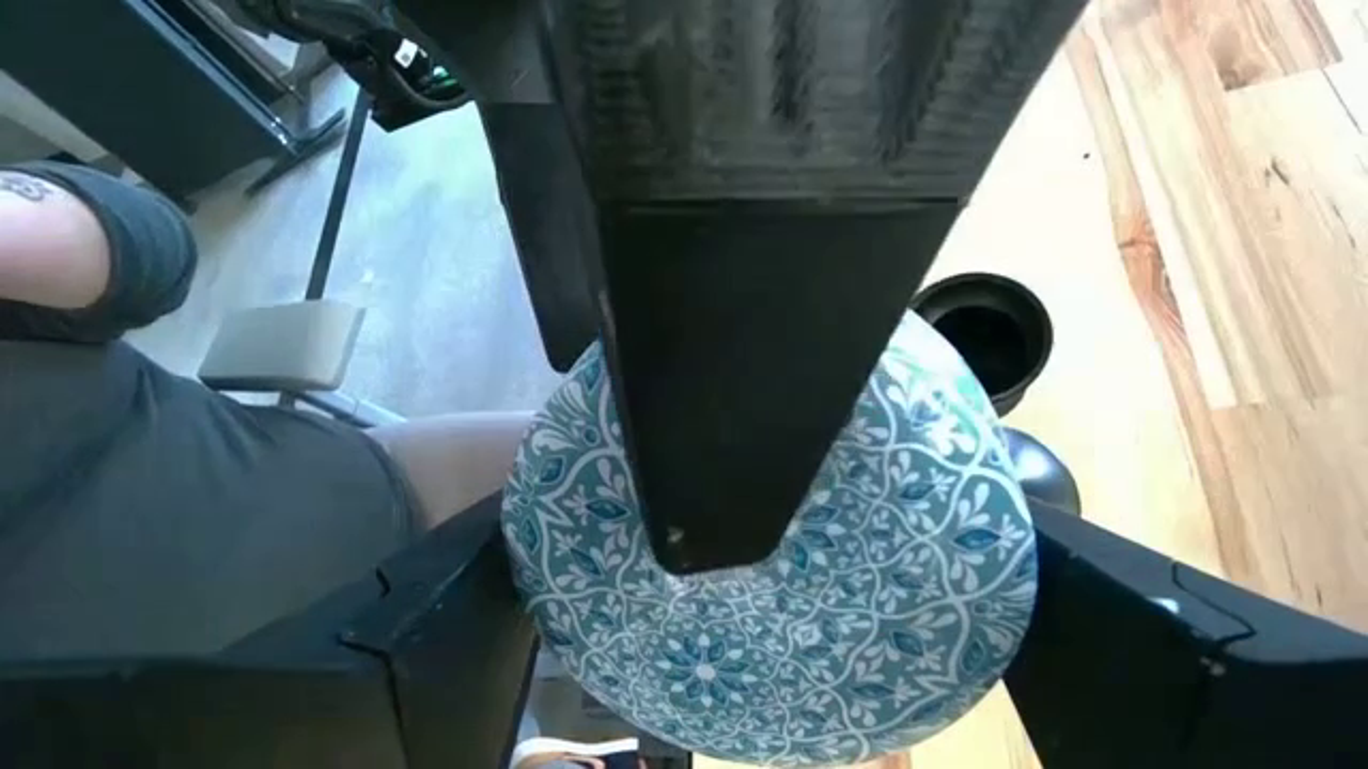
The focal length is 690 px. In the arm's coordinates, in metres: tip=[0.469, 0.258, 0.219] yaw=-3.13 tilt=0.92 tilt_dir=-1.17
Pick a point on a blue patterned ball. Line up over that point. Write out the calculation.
Blue patterned ball: pixel (856, 573)
Where the gripper would land: (764, 499)
Gap right in the picture ≈ 0.020 m
Gap up in the picture ≈ -0.018 m
Picture right, in the arm's axes = (cos(yaw), sin(yaw)) = (cos(-3.13), sin(-3.13)) = (-1.000, -0.012)
Picture up, in the arm's axes = (-sin(yaw), cos(yaw)) = (0.012, -1.000)
Move = gap right × picture right + gap up × picture up = 0.020 × (-1.000, -0.012) + (-0.018) × (0.012, -1.000) = (-0.020, 0.018) m
Goal = tip + move = (0.469, 0.258) + (-0.020, 0.018) = (0.449, 0.276) m
Length of the move = √((-0.020)² + 0.018²) = 0.027 m
Lined up before moving (within 0.02 m)? 0.027 ≥ 0.02, so no
